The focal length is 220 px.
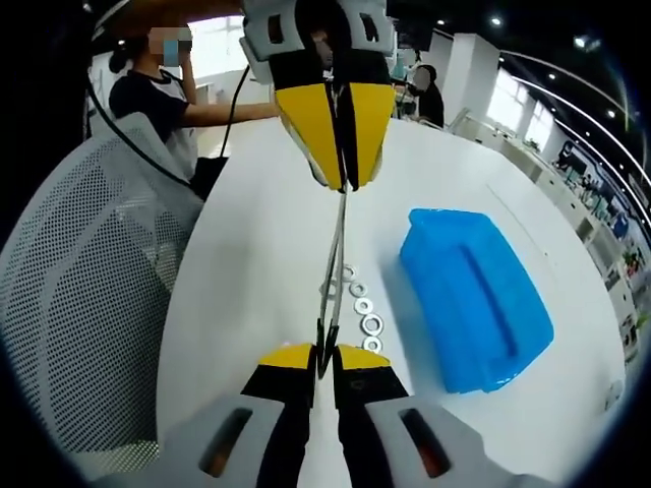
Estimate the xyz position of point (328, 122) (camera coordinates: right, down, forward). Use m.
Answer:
(0.000, -0.050, 0.075)

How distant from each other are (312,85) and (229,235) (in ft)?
0.60

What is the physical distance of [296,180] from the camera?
0.977 feet

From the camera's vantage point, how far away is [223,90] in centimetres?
305.9

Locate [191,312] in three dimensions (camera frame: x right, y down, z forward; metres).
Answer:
(-0.115, 0.054, 0.150)

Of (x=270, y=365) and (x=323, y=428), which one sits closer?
(x=270, y=365)

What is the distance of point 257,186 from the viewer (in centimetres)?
28.0

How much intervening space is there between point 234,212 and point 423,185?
30.3cm

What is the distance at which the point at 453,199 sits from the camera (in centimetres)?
32.1

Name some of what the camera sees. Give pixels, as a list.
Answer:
- tweezers [335, 255]

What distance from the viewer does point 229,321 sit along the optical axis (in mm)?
152

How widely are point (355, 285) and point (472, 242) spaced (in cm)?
16.5

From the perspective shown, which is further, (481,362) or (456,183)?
(456,183)

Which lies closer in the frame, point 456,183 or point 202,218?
point 202,218

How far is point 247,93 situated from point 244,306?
4.29m

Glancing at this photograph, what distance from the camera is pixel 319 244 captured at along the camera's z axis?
8.62 inches

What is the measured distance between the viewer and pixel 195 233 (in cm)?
21.0

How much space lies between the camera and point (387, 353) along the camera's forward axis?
14.9 cm
